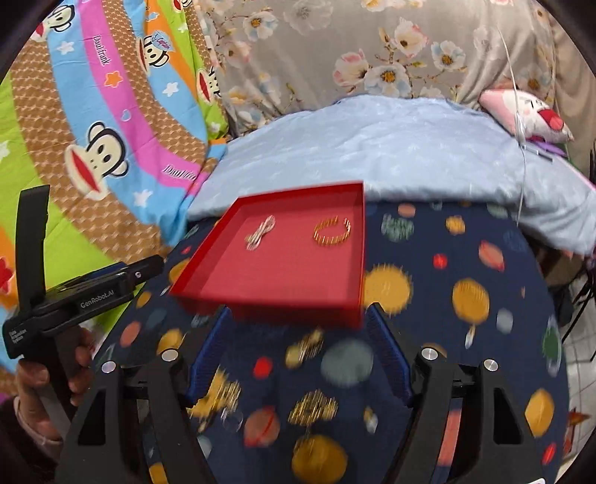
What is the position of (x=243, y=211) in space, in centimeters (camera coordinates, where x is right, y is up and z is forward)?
(-11.1, 7.8, 44.4)

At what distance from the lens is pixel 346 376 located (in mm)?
190

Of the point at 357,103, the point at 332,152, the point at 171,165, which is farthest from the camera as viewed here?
the point at 357,103

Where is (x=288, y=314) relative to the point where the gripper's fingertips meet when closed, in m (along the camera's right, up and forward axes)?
(-0.013, -0.027, 0.095)

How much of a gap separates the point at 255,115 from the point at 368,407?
1.28m

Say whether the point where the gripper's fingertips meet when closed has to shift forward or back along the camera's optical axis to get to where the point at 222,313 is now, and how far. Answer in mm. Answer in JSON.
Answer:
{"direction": "back", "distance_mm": 26}

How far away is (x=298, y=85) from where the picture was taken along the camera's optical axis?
903 millimetres

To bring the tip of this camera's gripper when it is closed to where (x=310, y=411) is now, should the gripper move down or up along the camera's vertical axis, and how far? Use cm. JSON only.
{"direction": "down", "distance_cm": 10.9}

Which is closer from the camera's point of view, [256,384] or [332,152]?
[256,384]

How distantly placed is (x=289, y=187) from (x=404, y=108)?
2.413 ft

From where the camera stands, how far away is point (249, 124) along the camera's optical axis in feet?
3.56

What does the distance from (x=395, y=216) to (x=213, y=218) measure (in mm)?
383

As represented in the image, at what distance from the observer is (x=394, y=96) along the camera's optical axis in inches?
33.09

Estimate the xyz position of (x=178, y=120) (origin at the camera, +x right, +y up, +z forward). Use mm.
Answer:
(-423, 454, 630)

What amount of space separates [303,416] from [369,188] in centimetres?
34.8

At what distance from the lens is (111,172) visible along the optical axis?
1.378ft

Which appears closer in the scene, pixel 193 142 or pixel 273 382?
pixel 273 382

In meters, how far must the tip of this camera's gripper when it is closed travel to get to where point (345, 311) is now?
0.08

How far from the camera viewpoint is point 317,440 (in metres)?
0.15

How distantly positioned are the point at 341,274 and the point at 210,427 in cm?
23.8

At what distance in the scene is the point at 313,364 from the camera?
0.21m

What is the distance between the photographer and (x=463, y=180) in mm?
328

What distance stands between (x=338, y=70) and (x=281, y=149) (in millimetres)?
587

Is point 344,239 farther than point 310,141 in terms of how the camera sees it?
No

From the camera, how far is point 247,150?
0.75 metres

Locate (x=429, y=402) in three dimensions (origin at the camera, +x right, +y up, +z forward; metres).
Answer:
(0.038, -0.045, 0.049)

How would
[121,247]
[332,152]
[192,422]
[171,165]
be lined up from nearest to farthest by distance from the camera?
1. [192,422]
2. [121,247]
3. [332,152]
4. [171,165]
